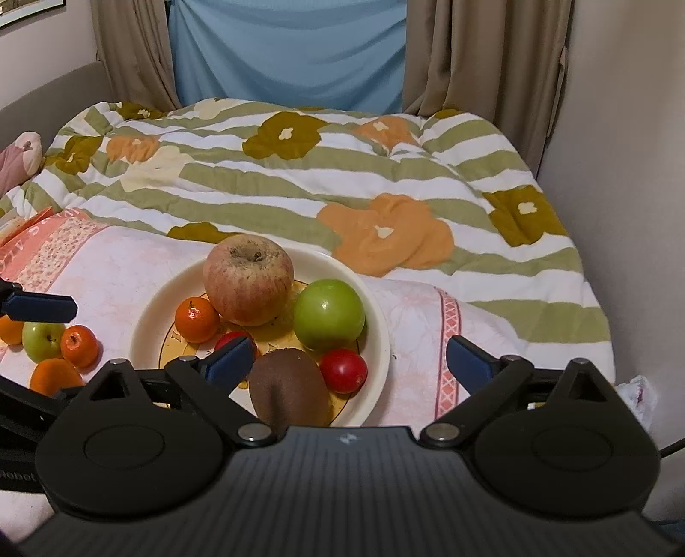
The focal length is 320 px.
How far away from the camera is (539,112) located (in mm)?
977

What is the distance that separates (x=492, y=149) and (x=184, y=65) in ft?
4.833

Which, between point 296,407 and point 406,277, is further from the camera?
point 406,277

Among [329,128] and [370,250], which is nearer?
[370,250]

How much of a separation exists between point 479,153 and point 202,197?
0.774 metres

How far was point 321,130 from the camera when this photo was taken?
2.736 feet

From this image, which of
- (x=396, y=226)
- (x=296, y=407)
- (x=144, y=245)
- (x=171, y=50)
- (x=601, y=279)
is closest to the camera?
(x=296, y=407)

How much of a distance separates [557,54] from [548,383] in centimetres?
128.2

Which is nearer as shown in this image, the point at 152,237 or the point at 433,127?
the point at 152,237

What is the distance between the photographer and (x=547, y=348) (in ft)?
1.381

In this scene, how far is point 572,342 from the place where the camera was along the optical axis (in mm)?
413

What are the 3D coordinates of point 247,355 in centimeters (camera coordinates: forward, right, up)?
(12.0, -4.0, -3.6)

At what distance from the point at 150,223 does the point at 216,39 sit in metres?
1.084

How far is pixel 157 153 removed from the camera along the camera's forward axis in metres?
0.857

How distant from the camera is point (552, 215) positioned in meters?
0.638

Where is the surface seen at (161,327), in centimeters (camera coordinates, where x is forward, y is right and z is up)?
(23.2, -15.6, -5.3)

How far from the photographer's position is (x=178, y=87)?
1298 millimetres

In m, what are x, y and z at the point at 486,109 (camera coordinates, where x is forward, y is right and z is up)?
(1.004, 0.516, 0.577)

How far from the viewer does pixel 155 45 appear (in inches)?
40.15

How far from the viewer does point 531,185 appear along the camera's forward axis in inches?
29.57

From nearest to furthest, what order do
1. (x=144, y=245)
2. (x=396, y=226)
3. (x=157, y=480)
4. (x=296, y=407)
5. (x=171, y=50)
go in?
(x=157, y=480)
(x=296, y=407)
(x=144, y=245)
(x=396, y=226)
(x=171, y=50)

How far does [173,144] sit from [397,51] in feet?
3.138

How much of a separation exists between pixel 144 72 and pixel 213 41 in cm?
38.0
